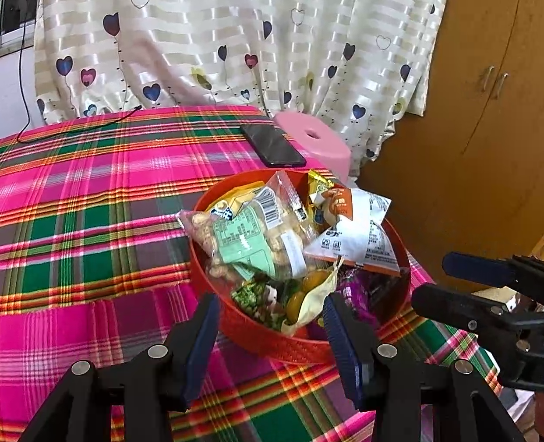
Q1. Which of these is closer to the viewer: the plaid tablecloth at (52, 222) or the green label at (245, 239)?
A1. The green label

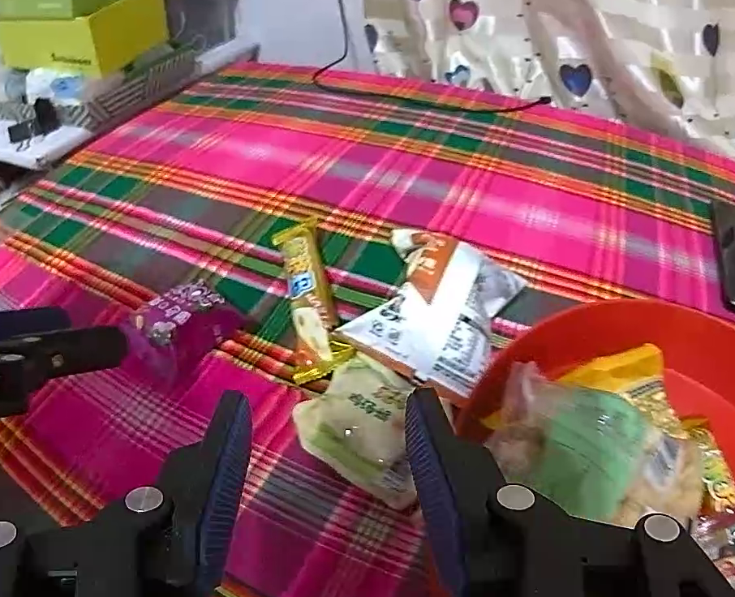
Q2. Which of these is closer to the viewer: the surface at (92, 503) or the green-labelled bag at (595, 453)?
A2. The green-labelled bag at (595, 453)

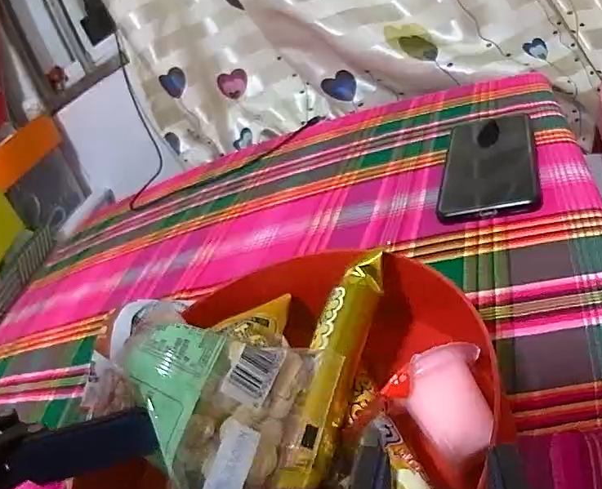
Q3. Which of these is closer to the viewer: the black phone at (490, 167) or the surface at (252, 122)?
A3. The black phone at (490, 167)

